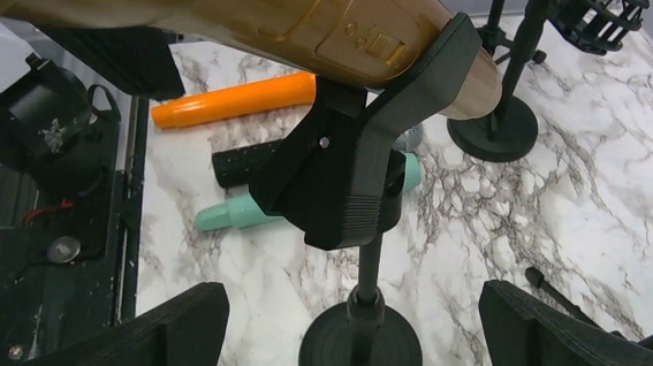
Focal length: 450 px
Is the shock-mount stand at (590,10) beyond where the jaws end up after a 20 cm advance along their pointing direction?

yes

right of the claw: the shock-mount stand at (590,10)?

yes

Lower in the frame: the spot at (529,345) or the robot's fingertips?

the spot at (529,345)

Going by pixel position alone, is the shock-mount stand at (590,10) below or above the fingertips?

above

